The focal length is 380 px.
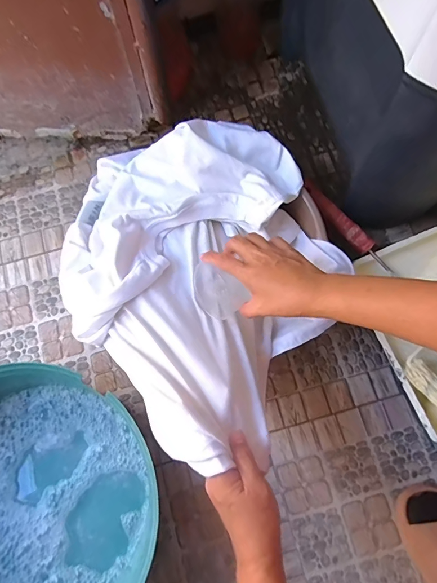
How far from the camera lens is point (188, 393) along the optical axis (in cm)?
38.7

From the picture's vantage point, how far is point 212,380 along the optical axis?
0.399 meters

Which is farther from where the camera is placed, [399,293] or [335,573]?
[335,573]

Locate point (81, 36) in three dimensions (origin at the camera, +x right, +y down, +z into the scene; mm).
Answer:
(-178, -329, 487)

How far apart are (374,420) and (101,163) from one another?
57.5cm

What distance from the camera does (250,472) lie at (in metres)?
0.347

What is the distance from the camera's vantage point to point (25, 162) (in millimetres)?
721

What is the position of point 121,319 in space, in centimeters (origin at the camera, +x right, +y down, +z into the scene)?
(-12.2, 3.5, 47.3)

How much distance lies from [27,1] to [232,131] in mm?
286

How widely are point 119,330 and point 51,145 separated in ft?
1.532

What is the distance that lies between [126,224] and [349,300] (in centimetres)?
29.5

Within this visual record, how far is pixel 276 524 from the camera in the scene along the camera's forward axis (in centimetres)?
33.3

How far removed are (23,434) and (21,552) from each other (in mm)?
160

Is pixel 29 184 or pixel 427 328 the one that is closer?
pixel 427 328

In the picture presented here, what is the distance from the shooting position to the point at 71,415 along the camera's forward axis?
591 mm

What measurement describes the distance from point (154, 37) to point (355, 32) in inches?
9.85

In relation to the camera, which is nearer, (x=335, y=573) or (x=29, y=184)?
(x=335, y=573)

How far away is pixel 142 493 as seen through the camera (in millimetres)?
567

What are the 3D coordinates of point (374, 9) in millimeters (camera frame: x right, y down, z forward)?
(160, -289, 385)

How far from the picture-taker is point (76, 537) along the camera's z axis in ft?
1.801

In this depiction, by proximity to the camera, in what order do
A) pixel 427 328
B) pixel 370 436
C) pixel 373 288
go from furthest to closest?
pixel 370 436, pixel 373 288, pixel 427 328

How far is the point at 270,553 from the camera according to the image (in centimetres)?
32.5

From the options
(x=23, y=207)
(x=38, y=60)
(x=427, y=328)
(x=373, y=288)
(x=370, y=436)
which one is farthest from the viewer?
(x=23, y=207)
